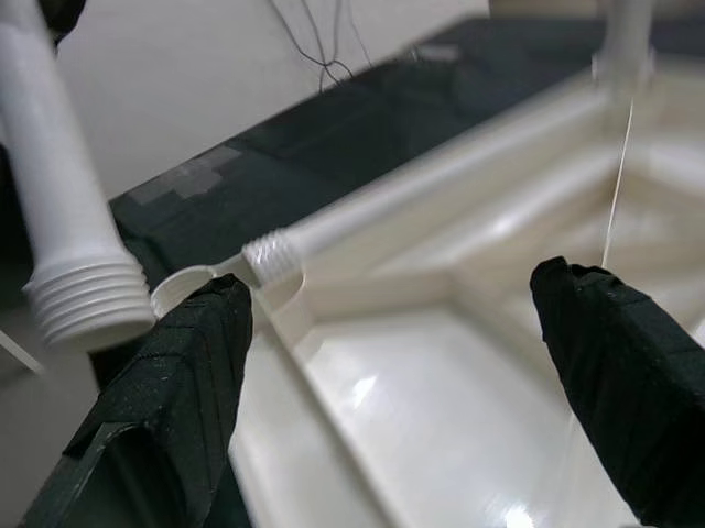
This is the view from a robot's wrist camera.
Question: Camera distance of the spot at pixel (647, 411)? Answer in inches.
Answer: It's 2.6 inches away.

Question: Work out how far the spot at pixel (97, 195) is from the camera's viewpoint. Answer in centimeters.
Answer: It's roughly 24.8 centimeters from the lens.

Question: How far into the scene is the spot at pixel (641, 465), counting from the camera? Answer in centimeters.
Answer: The depth is 6.9 centimeters.

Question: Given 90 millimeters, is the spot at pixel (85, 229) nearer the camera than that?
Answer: No

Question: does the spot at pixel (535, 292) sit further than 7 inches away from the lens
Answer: No

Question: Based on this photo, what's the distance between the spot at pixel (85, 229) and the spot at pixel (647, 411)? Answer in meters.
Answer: roughly 0.245 meters

